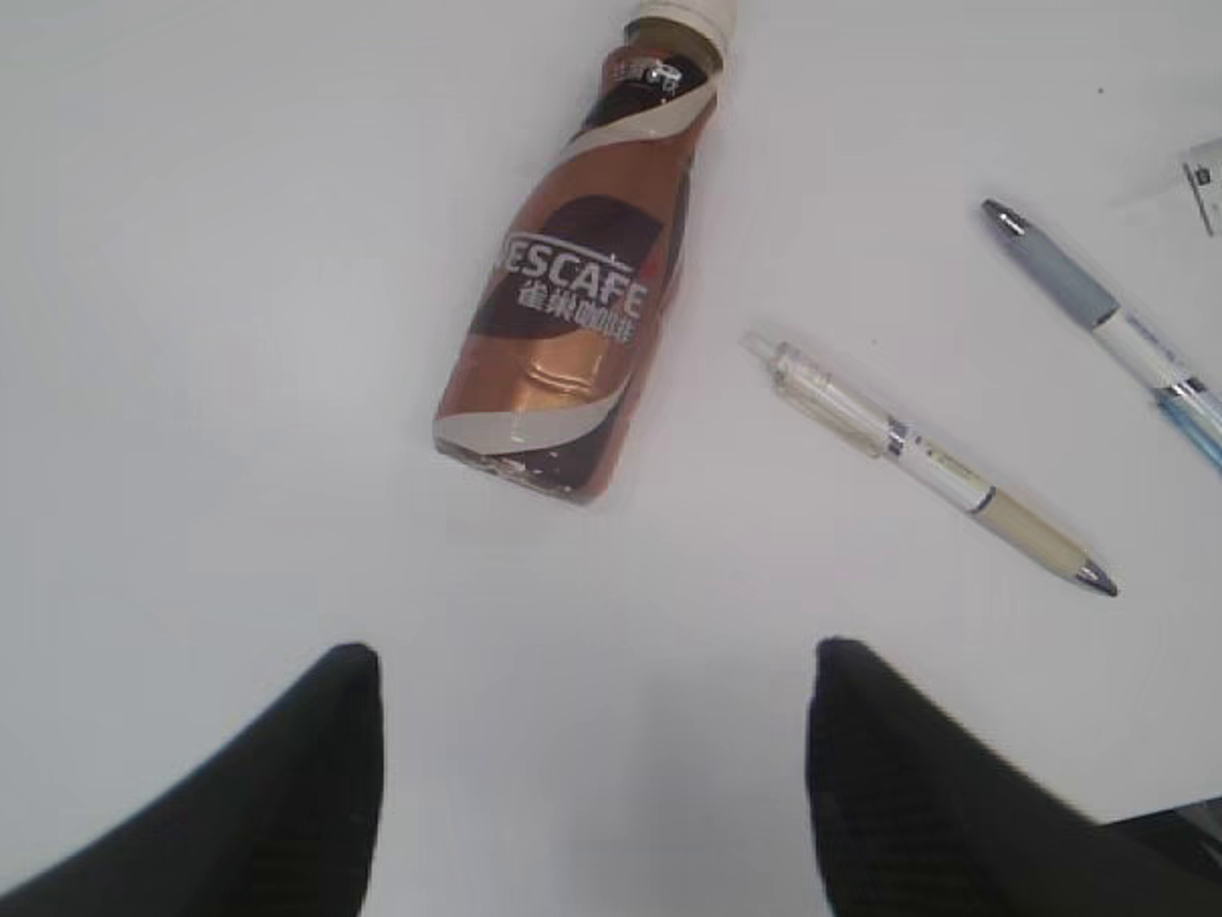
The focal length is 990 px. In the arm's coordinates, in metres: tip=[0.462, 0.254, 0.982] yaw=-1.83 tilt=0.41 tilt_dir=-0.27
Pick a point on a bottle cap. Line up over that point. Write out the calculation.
Bottle cap: pixel (718, 31)
Where the gripper would land: (582, 565)
Gap right in the picture ≈ 0.040 m
Gap up in the picture ≈ 0.171 m
Picture right, in the arm's axes = (cos(yaw), sin(yaw)) = (cos(-1.83), sin(-1.83)) = (-0.256, -0.967)
Picture up, in the arm's axes = (-sin(yaw), cos(yaw)) = (0.967, -0.256)
Move = gap right * picture right + gap up * picture up = 0.040 * (-0.256, -0.967) + 0.171 * (0.967, -0.256) = (0.155, -0.082) m
New position = tip + move = (0.462, 0.254) + (0.155, -0.082) = (0.617, 0.172) m
Length of the move = sqrt(0.155^2 + (-0.082)^2) = 0.175 m
Lined up before the move (within 0.02 m)? 0.175 >= 0.02, so no
